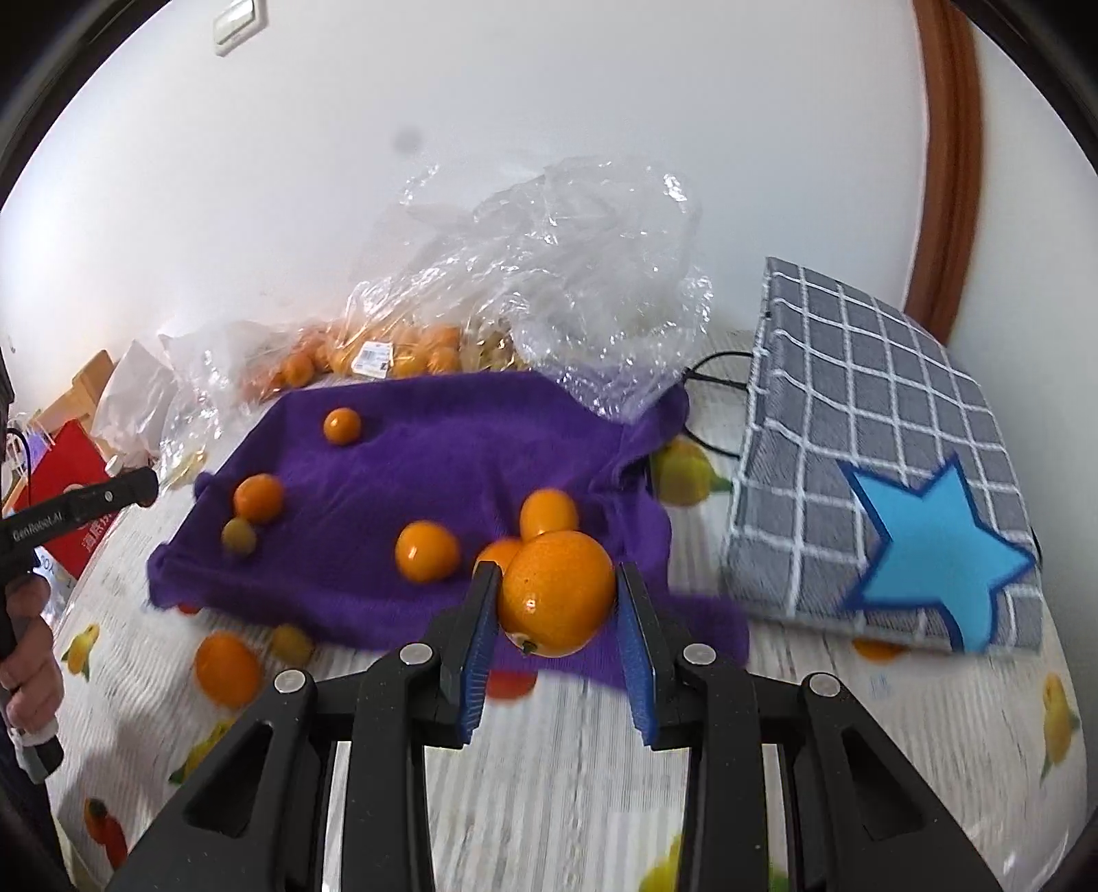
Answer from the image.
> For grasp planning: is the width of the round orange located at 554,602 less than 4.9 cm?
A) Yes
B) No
A) Yes
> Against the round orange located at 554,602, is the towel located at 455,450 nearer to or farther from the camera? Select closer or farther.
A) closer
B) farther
B) farther
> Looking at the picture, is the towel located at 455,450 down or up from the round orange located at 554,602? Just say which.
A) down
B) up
B) up
